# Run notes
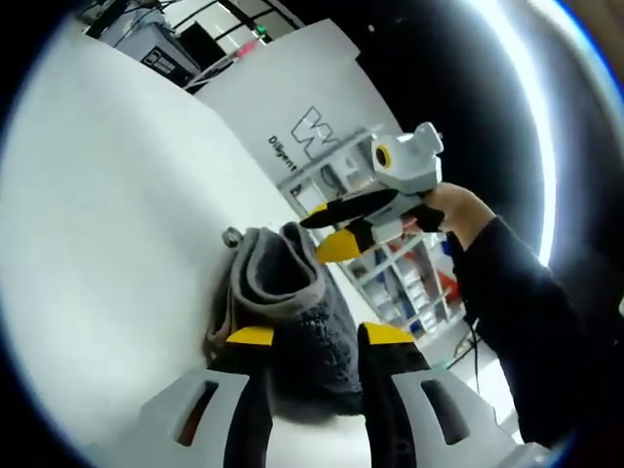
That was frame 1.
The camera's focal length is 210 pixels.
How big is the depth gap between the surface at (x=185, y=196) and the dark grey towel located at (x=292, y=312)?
roughly 0.079 meters

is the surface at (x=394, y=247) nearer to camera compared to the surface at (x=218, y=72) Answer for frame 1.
no

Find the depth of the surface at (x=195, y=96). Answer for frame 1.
roughly 1.803 meters

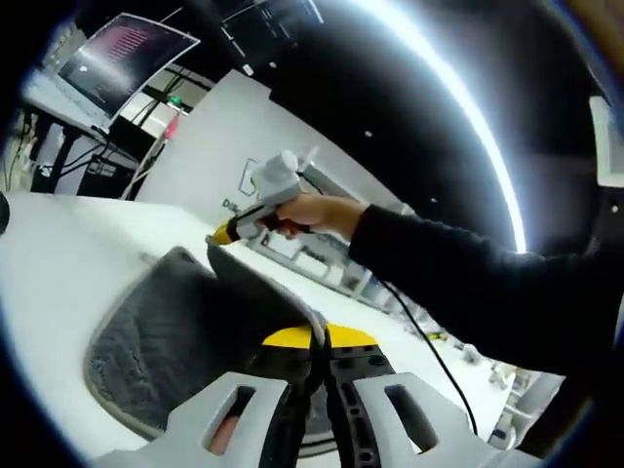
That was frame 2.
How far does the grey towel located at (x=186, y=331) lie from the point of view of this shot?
roughly 0.159 meters

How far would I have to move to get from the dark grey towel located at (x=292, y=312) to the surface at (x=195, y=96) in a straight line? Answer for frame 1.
roughly 2.828 meters

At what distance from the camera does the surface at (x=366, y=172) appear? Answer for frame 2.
roughly 3.383 meters

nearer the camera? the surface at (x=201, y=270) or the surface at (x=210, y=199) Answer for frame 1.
the surface at (x=201, y=270)

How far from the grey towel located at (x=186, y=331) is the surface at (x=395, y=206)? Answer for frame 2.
roughly 3.326 meters

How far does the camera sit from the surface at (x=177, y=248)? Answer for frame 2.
roughly 0.312 meters

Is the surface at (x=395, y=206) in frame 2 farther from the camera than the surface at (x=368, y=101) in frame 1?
yes

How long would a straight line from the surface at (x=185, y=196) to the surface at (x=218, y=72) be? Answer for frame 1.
roughly 2.588 meters

